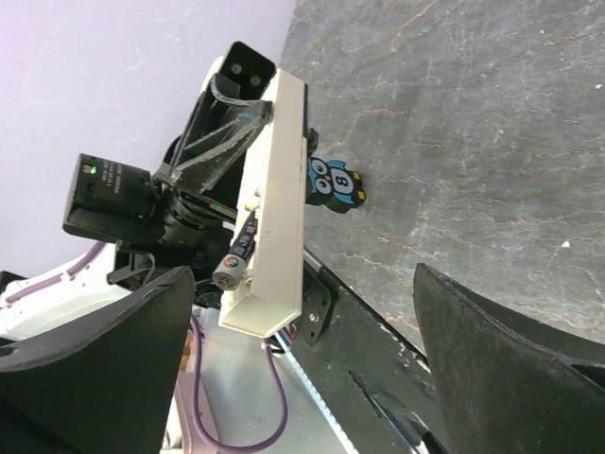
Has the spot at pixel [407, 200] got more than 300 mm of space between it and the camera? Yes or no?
Yes
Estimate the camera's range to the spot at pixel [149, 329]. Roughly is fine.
Depth: 107 mm.
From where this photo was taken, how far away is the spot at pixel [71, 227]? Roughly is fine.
The camera is 312 mm from the spot at pixel [71, 227].
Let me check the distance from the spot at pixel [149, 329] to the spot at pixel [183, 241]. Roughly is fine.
Looks like 250 mm.
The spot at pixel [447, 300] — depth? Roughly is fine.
113 mm, roughly.
